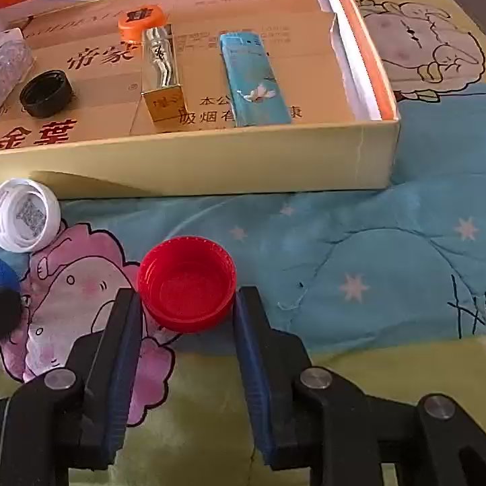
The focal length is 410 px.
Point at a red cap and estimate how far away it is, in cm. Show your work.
Pixel: (188, 285)
Edges: (170, 238), (207, 330)
Size in pixels = √((207 - 170)² + (330 - 238)²) = 99 px
True size ≈ 3.1 cm
Depth = focal length × true size / size in pixels = 410 × 3.1 / 99 = 12.8 cm
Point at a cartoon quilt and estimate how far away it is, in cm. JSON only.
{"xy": [430, 248], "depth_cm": 12.5}
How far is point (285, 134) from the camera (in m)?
0.131
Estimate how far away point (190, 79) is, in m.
0.210
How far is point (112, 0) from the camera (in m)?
0.317
